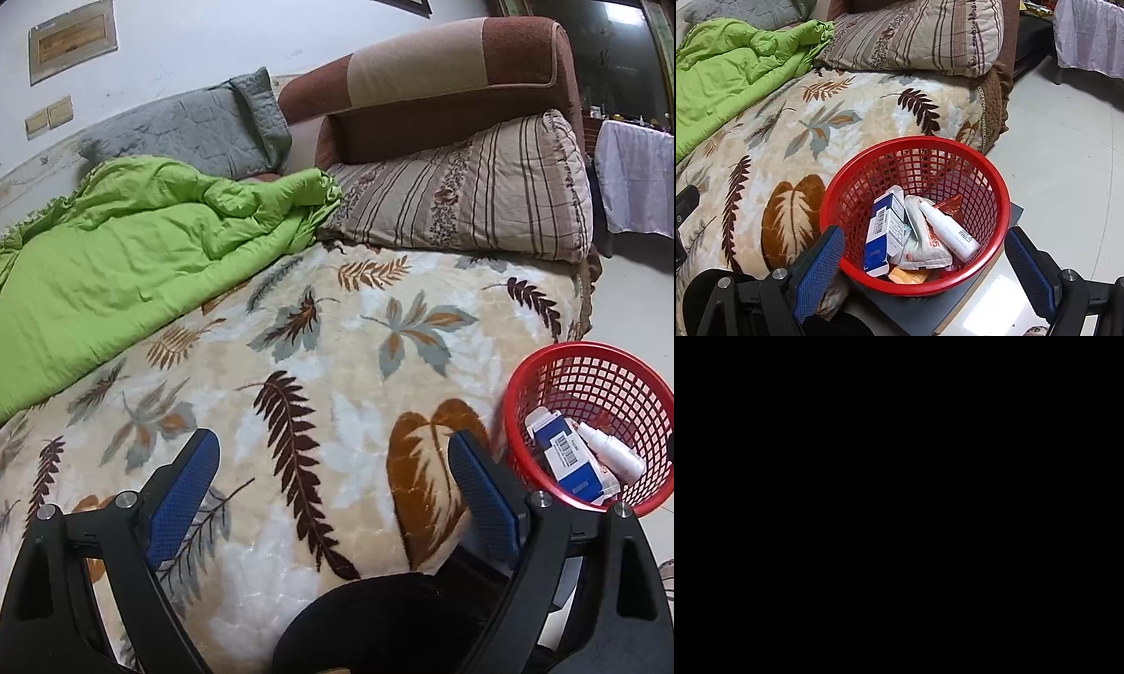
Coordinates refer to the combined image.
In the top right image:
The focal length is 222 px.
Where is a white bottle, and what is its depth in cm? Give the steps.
Location: (950, 232)
Opposite edges: (939, 237), (955, 221)
Size in pixels = sqrt((955 - 939)^2 + (237 - 221)^2) = 23 px
Actual size ≈ 2.9 cm
Depth = focal length * actual size / size in pixels = 222 * 2.9 / 23 = 28.0 cm
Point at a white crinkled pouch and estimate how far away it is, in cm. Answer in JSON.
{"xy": [925, 242], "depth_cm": 26.7}
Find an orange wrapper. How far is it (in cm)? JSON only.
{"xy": [908, 276], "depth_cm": 27.6}
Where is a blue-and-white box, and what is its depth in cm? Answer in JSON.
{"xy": [885, 232], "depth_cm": 22.9}
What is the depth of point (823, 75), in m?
0.564
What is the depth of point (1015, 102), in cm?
119.9
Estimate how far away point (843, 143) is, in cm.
33.0
